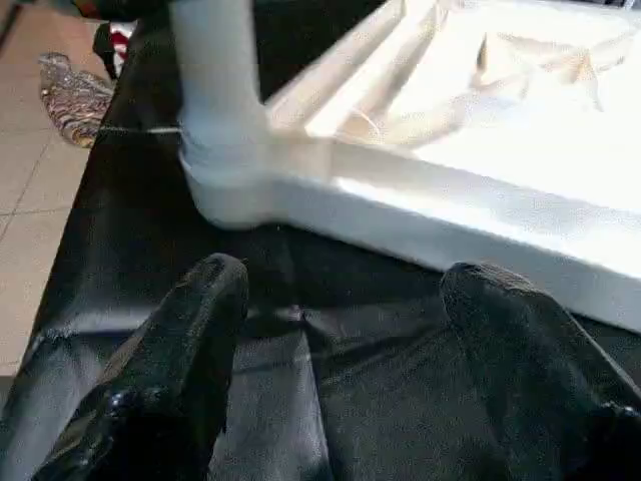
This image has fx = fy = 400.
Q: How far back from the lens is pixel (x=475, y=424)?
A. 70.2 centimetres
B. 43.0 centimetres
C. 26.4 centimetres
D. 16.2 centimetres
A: D. 16.2 centimetres
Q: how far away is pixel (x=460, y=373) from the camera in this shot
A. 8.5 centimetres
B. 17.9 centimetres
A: B. 17.9 centimetres
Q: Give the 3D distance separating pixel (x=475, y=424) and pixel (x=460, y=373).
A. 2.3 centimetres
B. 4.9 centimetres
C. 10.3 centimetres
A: A. 2.3 centimetres
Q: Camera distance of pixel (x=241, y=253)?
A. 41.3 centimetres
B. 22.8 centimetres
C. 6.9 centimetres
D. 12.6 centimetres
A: B. 22.8 centimetres
